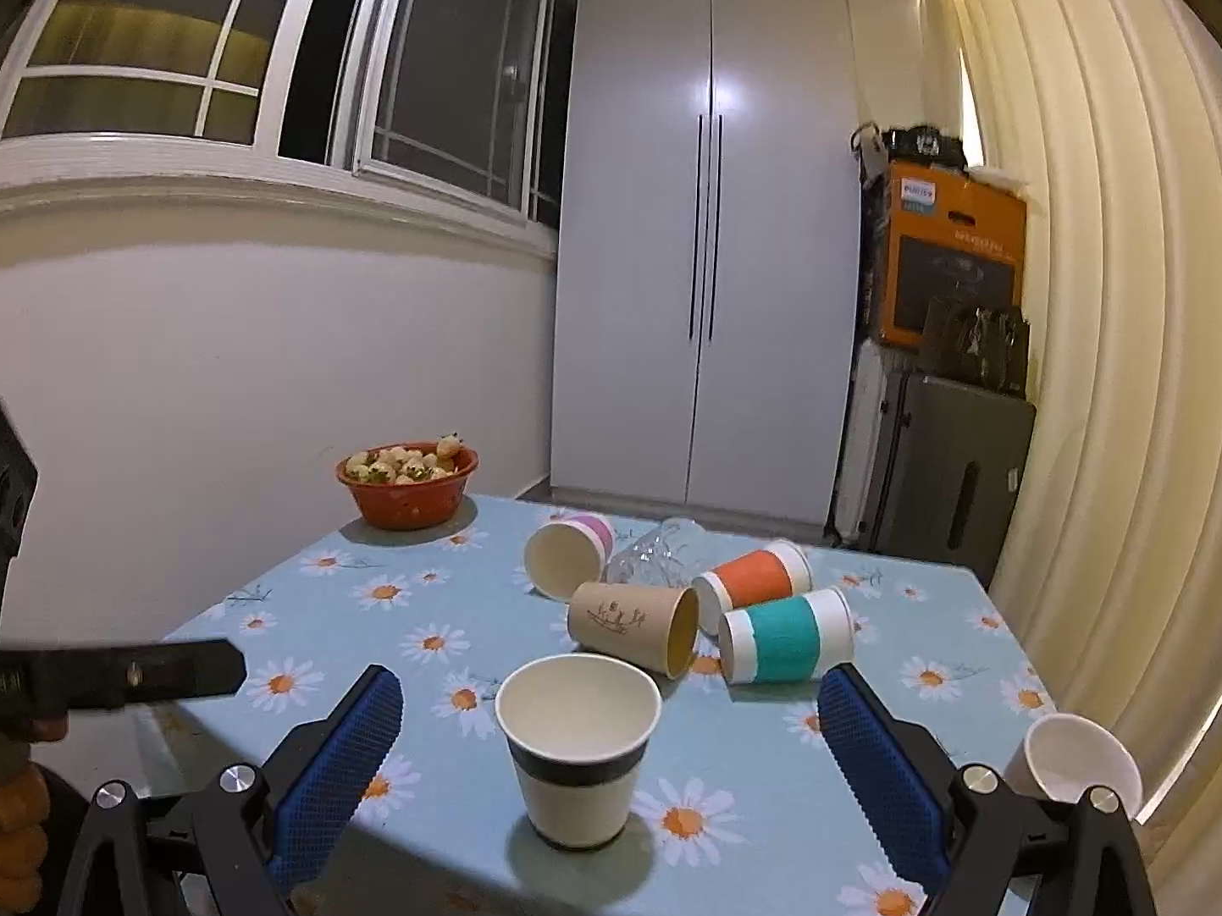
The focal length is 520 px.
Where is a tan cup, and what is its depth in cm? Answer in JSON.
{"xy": [647, 625], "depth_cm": 36.4}
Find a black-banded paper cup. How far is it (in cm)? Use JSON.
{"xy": [577, 716], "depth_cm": 23.9}
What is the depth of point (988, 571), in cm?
109.8
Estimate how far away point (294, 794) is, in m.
0.064
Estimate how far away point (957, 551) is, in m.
1.112
